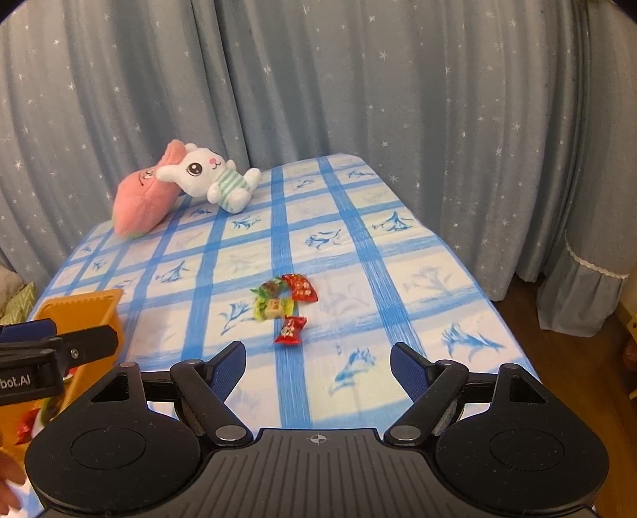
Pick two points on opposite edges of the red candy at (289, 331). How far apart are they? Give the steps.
Actual size ~ 3.1 cm
Edges: (286, 344), (294, 316)
Size in the image = sqrt((294 - 286)**2 + (344 - 316)**2) = 29 px
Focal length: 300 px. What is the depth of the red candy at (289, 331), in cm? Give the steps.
Depth = focal length * actual size / size in the image = 300 * 3.1 / 29 = 32.1 cm
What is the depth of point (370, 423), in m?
0.226
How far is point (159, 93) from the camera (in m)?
0.639
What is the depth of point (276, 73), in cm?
58.8
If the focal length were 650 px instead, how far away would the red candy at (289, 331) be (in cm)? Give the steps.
Depth = focal length * actual size / size in the image = 650 * 3.1 / 29 = 69.5 cm
